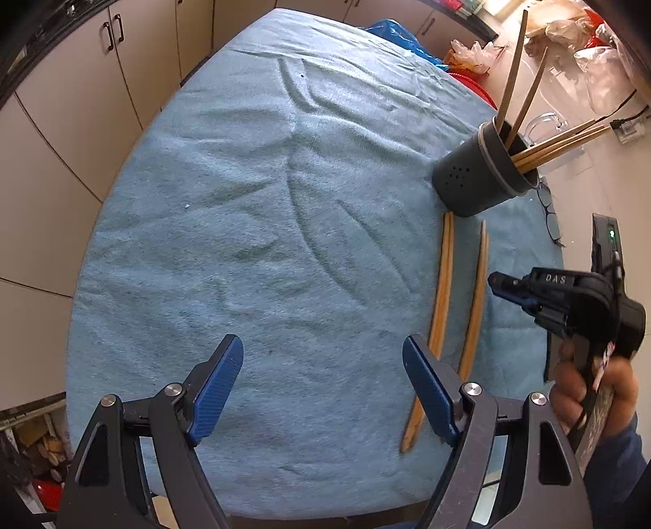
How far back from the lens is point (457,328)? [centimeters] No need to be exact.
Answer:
~22 centimeters
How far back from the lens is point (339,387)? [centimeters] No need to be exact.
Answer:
~17 centimeters
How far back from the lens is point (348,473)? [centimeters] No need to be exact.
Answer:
~15 centimeters
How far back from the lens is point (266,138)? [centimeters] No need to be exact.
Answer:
~20 centimeters
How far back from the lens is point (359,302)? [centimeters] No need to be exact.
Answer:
~19 centimeters
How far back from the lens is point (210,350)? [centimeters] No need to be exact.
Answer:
~15 centimeters
